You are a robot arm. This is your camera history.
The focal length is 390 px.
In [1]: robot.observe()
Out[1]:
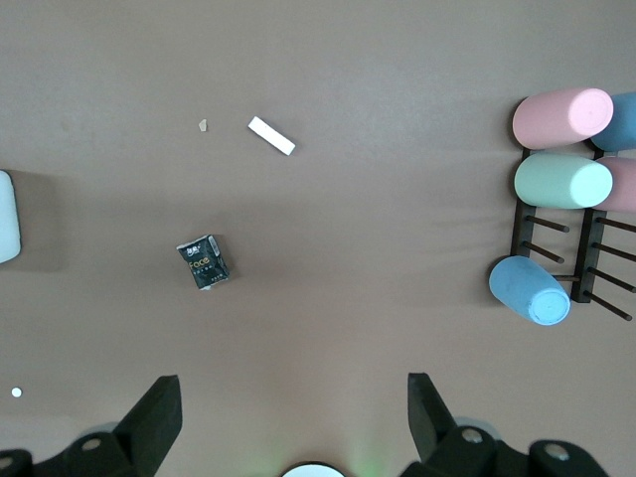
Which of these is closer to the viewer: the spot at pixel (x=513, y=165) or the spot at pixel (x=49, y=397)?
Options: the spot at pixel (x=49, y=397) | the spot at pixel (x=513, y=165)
the spot at pixel (x=513, y=165)
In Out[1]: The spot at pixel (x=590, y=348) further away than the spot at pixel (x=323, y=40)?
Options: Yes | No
Yes
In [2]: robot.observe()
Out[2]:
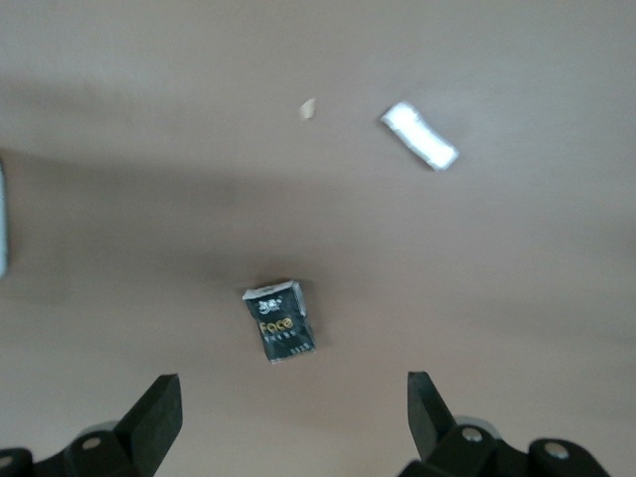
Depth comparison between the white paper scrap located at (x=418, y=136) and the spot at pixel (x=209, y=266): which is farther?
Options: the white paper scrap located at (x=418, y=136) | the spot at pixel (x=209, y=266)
the spot at pixel (x=209, y=266)
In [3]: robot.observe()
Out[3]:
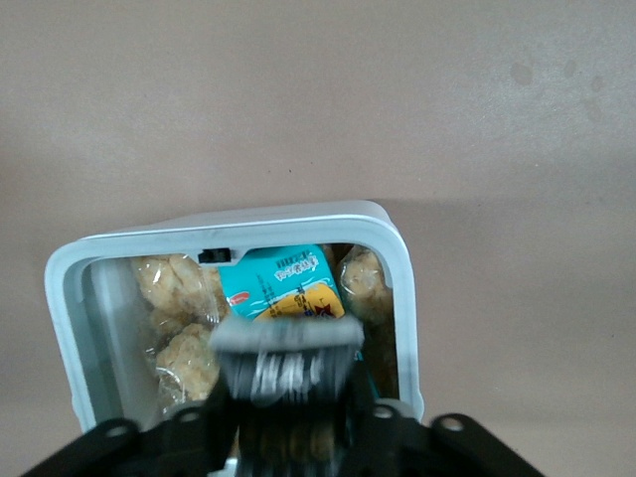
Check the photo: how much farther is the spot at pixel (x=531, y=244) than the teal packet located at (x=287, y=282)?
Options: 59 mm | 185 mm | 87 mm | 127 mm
87 mm
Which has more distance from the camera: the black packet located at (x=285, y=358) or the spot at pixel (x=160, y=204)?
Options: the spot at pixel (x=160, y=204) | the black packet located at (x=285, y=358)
the spot at pixel (x=160, y=204)
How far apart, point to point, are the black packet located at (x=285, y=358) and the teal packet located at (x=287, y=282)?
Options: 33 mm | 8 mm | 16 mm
33 mm
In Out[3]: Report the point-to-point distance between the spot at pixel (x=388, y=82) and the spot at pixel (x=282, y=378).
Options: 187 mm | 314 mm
187 mm
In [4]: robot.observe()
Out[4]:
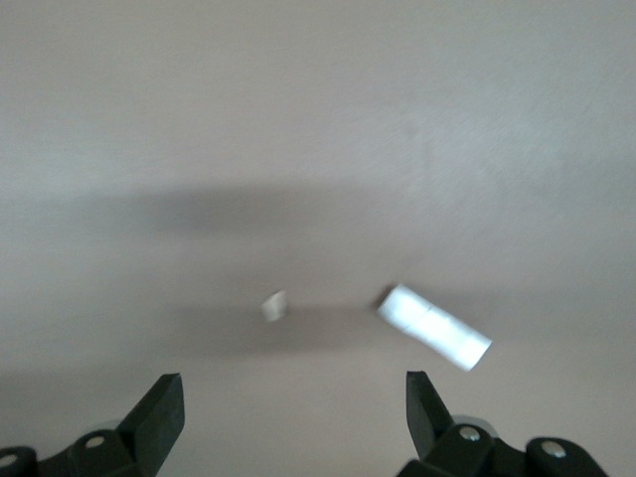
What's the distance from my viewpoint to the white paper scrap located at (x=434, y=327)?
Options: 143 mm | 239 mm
239 mm
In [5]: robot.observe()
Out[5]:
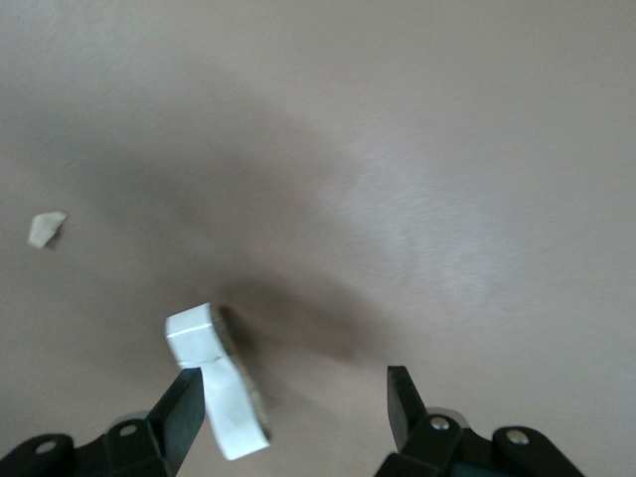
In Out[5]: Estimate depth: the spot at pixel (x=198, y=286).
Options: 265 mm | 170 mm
170 mm
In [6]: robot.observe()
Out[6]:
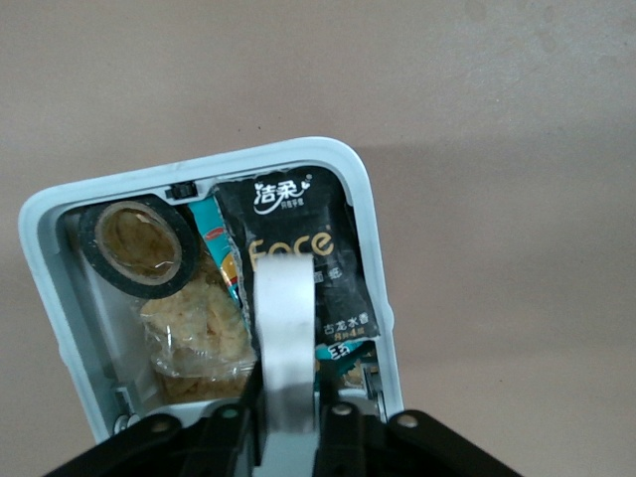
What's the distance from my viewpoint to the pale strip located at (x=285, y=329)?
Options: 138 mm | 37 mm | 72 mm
138 mm
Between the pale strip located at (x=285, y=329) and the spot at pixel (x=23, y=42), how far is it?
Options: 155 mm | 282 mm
282 mm
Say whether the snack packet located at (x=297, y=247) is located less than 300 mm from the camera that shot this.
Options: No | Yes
Yes
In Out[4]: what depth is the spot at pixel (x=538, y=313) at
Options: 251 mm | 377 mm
251 mm
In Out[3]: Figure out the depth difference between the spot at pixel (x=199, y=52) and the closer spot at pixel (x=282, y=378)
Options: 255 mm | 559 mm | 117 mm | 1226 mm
117 mm
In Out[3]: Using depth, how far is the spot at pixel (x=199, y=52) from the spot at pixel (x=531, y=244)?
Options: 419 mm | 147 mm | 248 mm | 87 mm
248 mm
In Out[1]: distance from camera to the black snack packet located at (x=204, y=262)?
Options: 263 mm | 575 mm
575 mm
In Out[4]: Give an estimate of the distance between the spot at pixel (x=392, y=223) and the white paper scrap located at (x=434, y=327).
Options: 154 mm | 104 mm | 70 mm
70 mm
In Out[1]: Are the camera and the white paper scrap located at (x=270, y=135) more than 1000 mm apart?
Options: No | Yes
No
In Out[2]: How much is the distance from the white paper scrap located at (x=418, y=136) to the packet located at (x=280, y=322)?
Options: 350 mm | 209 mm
209 mm
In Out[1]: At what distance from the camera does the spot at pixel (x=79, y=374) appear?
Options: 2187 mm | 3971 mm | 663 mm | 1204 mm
663 mm
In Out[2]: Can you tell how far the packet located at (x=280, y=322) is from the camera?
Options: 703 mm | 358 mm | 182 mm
358 mm
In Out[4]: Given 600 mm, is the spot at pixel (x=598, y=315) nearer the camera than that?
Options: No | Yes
Yes
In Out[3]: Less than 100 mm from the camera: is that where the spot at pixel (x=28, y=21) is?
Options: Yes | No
No
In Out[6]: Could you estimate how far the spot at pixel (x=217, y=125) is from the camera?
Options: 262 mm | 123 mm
262 mm
